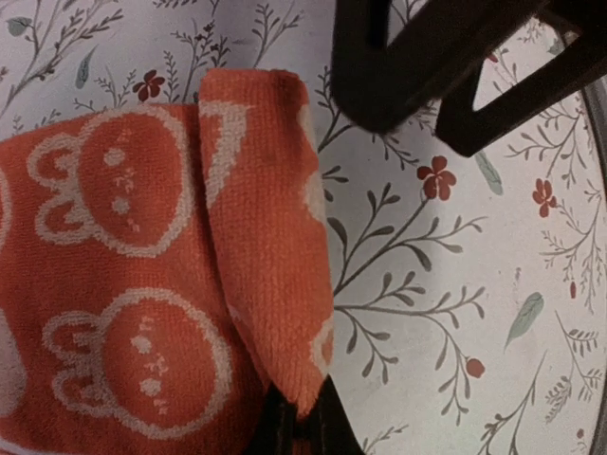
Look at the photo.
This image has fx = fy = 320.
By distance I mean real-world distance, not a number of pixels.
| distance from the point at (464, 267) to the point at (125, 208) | 0.122 meters. |
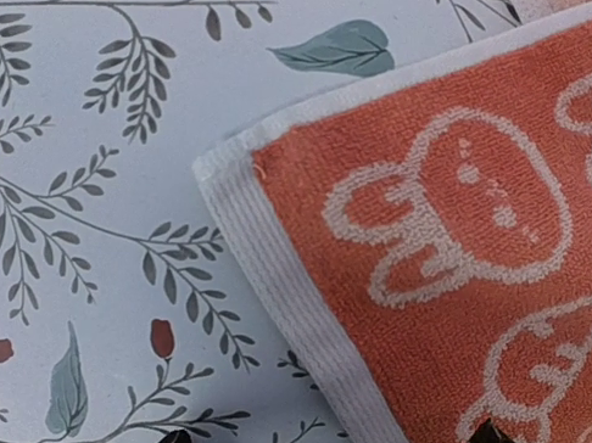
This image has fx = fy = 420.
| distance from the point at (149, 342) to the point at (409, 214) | 0.071 meters. |
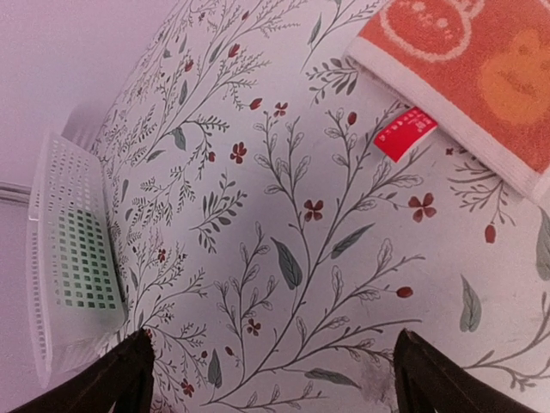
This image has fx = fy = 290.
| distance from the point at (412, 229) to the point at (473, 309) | 0.050 meters. |
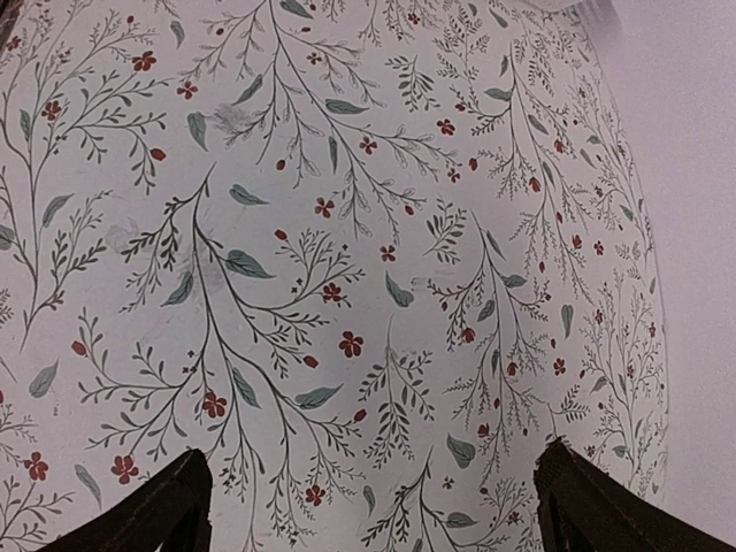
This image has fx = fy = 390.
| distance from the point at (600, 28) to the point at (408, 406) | 0.595 meters. |
